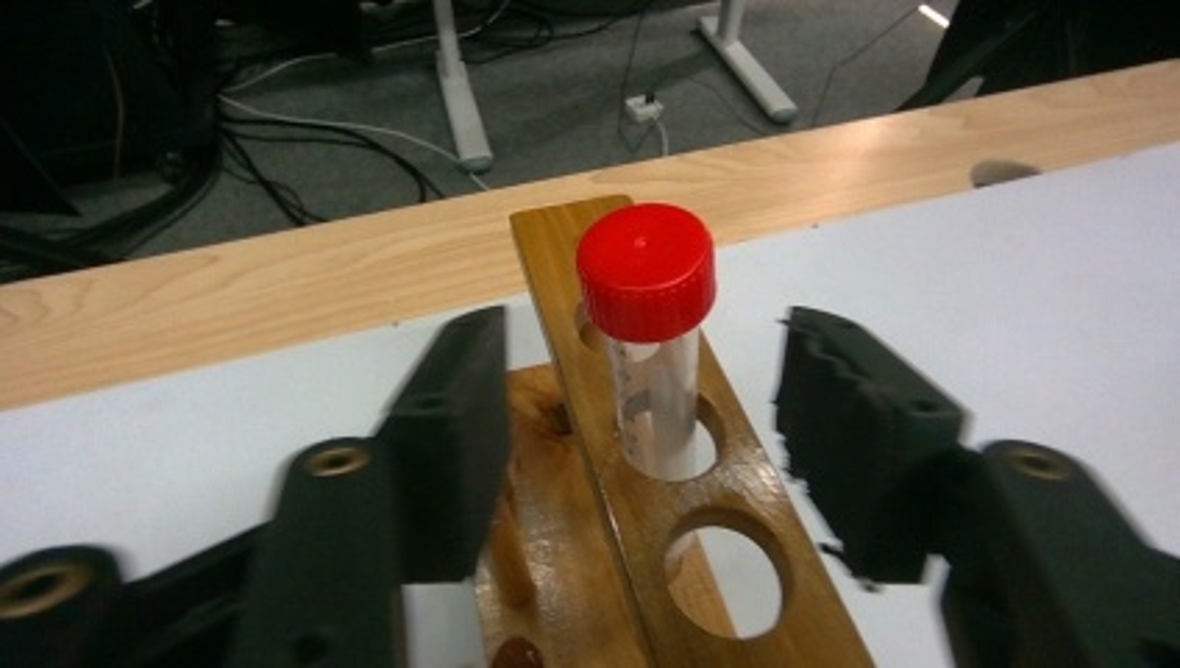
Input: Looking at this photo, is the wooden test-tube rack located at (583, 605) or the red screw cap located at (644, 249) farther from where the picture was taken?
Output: the wooden test-tube rack
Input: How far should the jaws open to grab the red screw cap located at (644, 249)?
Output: 0.019 m
